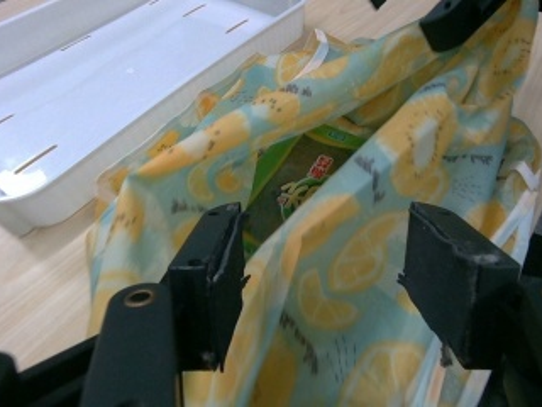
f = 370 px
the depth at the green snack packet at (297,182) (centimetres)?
Around 23.5 cm.
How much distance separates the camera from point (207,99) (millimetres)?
Estimated at 284 mm.
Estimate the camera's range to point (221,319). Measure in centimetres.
I'd estimate 7.5 cm.
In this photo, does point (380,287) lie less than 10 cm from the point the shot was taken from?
no
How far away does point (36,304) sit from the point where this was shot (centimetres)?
Close to 21.9 cm.
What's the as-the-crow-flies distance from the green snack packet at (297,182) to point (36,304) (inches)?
Roughly 6.6 in.
